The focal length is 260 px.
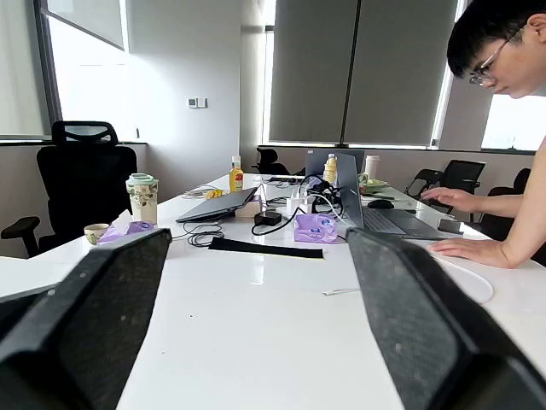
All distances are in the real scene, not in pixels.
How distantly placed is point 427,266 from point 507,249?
73.1 centimetres

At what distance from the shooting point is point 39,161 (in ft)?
4.305

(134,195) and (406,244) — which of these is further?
(134,195)

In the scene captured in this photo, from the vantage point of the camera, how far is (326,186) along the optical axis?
0.865 meters

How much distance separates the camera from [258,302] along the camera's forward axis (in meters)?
0.436

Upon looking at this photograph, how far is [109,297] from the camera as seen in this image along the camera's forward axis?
2.63 inches

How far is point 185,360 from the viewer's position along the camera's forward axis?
0.320 meters

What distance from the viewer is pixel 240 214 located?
0.903 metres

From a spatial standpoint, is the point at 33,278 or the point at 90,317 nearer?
the point at 90,317

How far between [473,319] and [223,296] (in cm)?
43.1

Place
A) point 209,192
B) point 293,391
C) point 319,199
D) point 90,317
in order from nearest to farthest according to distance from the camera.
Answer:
point 90,317
point 293,391
point 319,199
point 209,192

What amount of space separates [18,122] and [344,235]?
1813mm

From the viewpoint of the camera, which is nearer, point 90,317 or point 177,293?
point 90,317

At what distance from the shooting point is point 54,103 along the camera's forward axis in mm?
1590

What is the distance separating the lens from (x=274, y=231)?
0.771 m

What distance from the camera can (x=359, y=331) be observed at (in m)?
0.373

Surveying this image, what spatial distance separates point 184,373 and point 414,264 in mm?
316

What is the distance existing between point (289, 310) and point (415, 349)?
1.223ft

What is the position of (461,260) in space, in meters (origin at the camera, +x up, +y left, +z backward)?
(-0.095, -0.466, -0.619)

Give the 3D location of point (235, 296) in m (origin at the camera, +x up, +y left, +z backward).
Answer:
(-0.134, 0.055, -0.452)

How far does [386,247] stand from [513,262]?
28.64 inches

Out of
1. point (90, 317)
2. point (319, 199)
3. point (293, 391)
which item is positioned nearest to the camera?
point (90, 317)

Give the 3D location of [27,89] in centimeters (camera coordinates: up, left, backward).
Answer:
(74.0, 134.8, -143.9)
